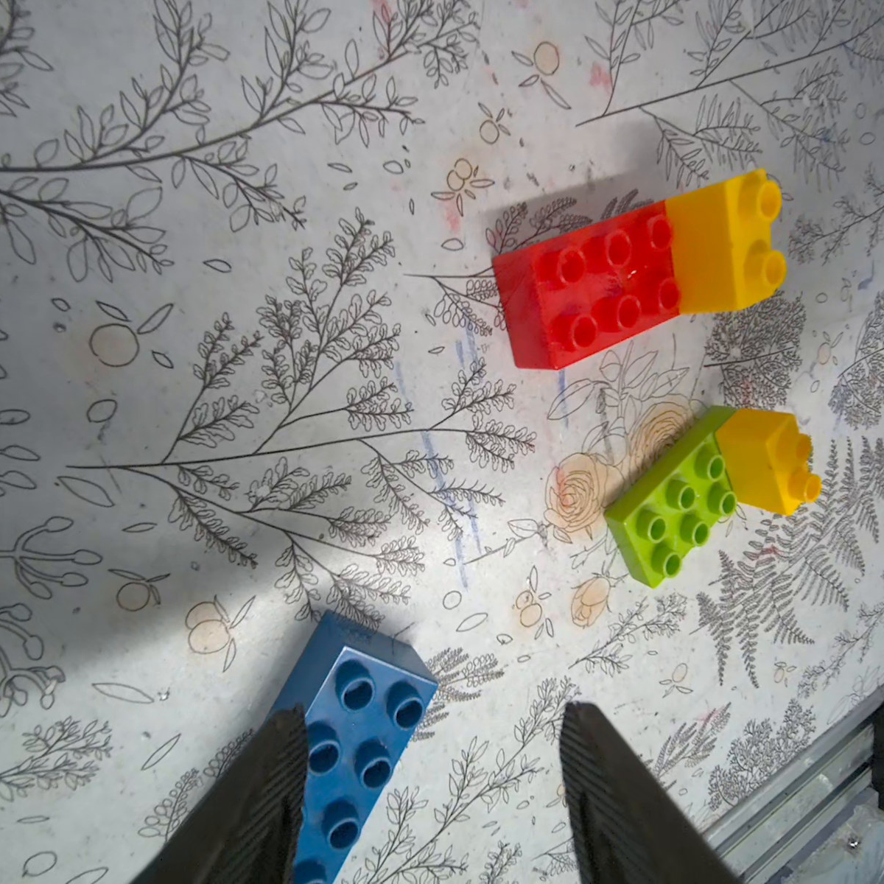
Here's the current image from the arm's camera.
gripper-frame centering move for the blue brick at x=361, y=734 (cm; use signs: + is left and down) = 1.7, 3.1
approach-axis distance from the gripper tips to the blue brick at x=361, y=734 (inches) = 0.8
